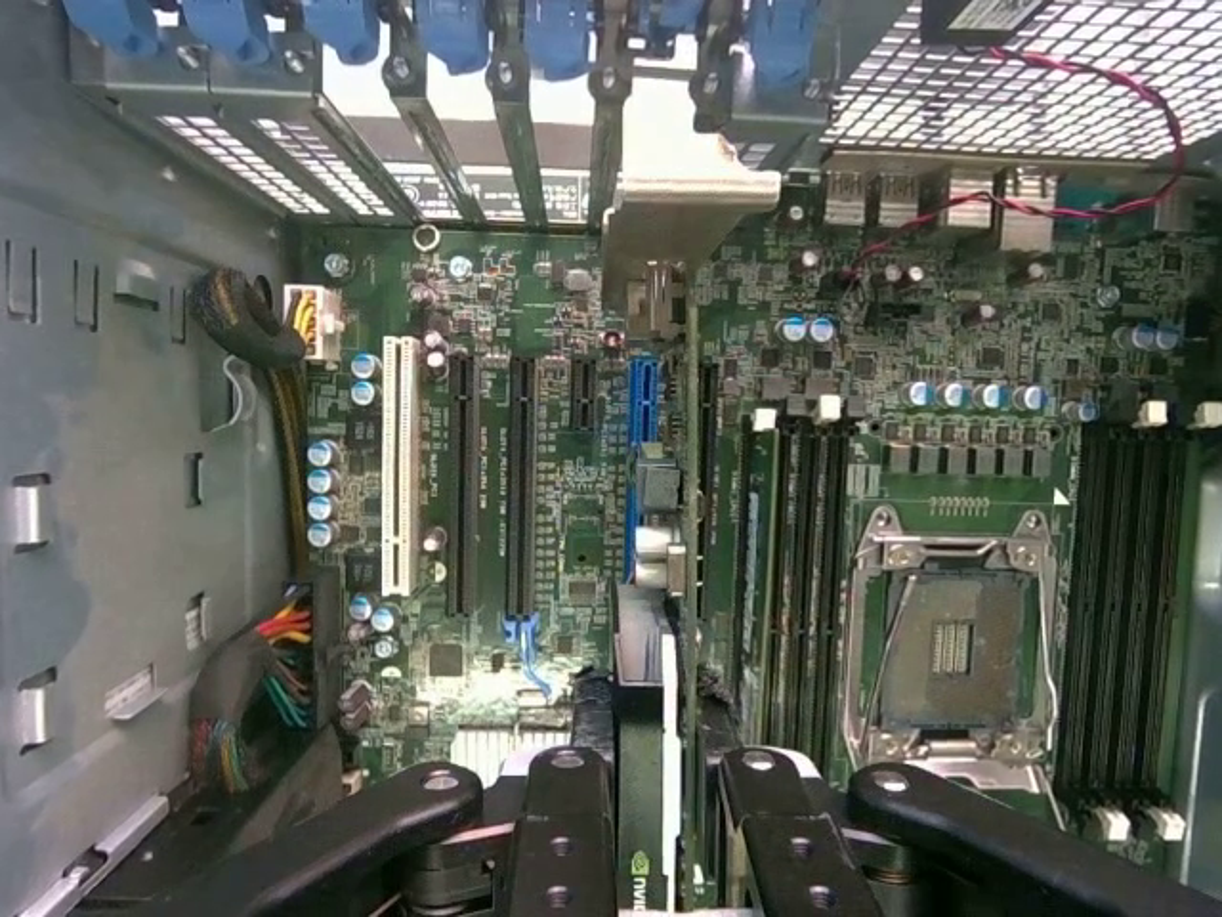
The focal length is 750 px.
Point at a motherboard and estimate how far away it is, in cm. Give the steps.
Pixel: (927, 419)
Endpoints: (312, 491), (1190, 550)
Size in the image = sqrt((1190 - 312)^2 + (550 - 491)^2) = 880 px
Real size ≈ 31.6 cm
Depth = focal length * real size / size in the image = 750 * 31.6 / 880 = 26.9 cm
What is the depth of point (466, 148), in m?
0.18
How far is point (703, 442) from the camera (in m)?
0.26
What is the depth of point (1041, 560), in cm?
27.0
